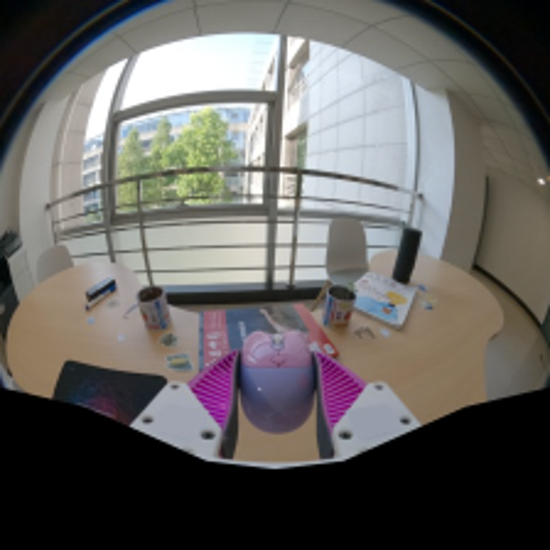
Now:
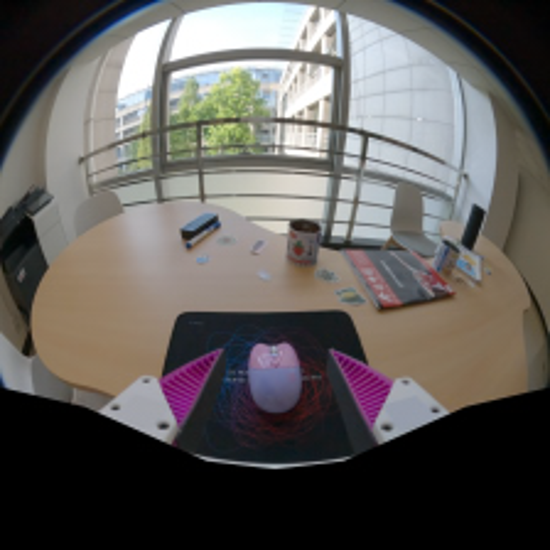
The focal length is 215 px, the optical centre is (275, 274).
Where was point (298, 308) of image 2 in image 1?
[130, 369]
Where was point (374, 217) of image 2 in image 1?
[314, 258]
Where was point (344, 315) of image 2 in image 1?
[162, 379]
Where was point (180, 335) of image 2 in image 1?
[64, 374]
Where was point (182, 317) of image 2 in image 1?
[67, 364]
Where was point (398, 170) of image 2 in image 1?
[339, 204]
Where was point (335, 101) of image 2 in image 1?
[269, 141]
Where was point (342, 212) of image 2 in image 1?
[281, 257]
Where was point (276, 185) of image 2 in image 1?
[212, 236]
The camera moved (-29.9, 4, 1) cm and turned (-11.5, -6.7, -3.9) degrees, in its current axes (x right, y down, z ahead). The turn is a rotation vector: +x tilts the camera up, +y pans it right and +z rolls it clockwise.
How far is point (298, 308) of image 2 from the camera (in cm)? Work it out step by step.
Match in image 1: (130, 369)
Lens distortion: too large to triangulate
Depth ≈ 37.3 cm
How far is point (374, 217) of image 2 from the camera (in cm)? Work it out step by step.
Match in image 1: (314, 258)
Lens distortion: too large to triangulate
Depth ≈ 182.7 cm
